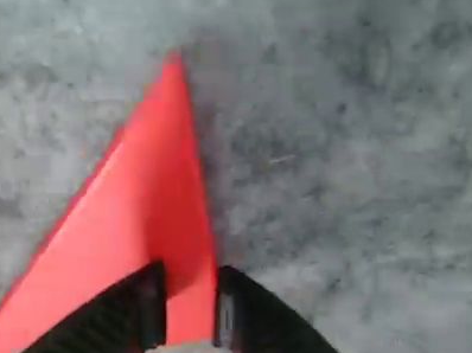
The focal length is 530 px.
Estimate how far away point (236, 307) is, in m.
0.111
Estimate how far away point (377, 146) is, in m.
0.105
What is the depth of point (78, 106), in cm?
10.4
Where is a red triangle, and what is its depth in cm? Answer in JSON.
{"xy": [138, 213], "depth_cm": 11.4}
